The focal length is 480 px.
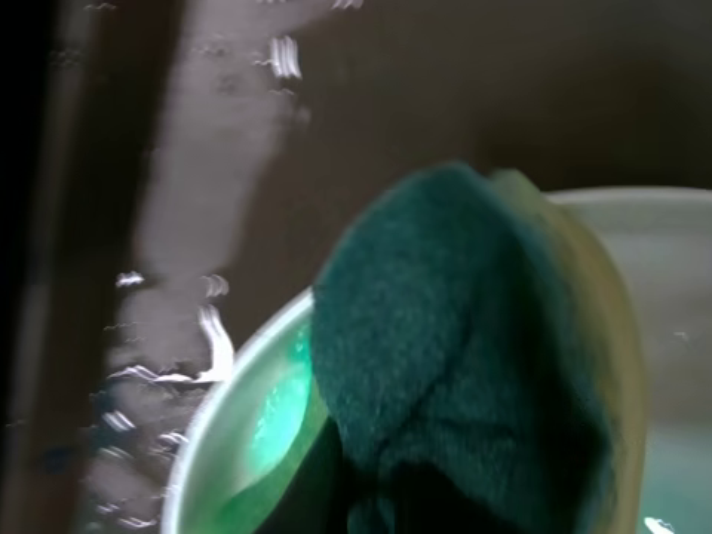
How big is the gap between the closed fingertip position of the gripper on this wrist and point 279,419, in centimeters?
3.0

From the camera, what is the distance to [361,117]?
100 mm

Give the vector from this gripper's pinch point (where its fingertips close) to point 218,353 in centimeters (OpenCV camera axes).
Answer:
(-3.6, -1.3, 2.3)

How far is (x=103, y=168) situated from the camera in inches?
4.19

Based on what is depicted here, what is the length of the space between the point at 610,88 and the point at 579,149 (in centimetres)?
1.3

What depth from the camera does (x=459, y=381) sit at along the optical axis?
0.233 ft

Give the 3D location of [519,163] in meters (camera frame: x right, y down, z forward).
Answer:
(0.034, -0.022, 0.099)

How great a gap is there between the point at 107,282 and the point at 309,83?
65 mm

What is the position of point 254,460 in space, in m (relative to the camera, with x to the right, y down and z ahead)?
(-0.025, 0.048, 0.121)

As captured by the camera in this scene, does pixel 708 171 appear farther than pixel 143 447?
No

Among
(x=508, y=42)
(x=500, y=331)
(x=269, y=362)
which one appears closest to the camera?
(x=500, y=331)

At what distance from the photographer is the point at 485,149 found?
0.325 feet

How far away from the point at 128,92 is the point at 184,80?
1.2 centimetres

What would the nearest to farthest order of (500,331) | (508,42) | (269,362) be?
(500,331) < (508,42) < (269,362)

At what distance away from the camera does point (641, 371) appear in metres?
0.099

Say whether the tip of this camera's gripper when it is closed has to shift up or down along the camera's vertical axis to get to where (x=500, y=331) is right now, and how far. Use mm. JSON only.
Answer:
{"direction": "up", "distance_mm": 24}

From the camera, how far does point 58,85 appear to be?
0.102 meters

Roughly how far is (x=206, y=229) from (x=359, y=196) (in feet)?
0.116

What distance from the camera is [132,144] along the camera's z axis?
0.105 m

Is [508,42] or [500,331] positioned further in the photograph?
[508,42]

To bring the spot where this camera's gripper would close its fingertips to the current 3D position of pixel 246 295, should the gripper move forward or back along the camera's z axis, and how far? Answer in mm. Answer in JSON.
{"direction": "forward", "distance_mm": 18}

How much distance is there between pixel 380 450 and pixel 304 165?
0.197ft

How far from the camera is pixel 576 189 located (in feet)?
0.328

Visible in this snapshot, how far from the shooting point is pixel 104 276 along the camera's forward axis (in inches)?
4.48

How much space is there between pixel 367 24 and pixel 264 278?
0.190ft

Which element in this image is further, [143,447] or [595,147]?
[143,447]

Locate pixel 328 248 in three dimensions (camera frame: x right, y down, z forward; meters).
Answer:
(-0.006, -0.004, 0.108)
